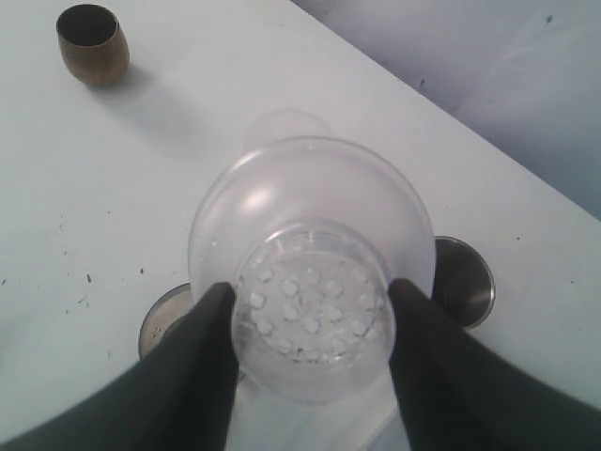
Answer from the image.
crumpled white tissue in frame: False
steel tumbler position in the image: <460, 283>
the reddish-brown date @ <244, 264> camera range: Reddish-brown date not found
